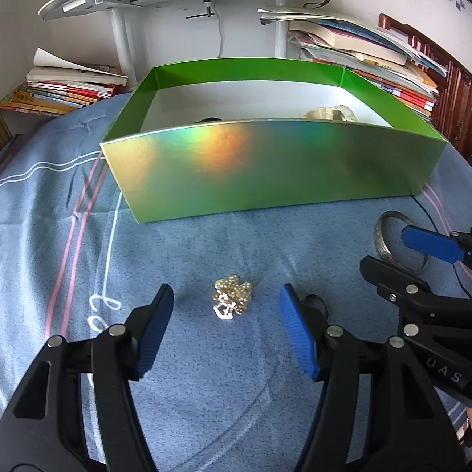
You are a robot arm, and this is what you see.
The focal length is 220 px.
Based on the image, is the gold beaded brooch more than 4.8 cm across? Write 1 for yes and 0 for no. 0
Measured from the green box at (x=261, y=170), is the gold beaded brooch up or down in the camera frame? down
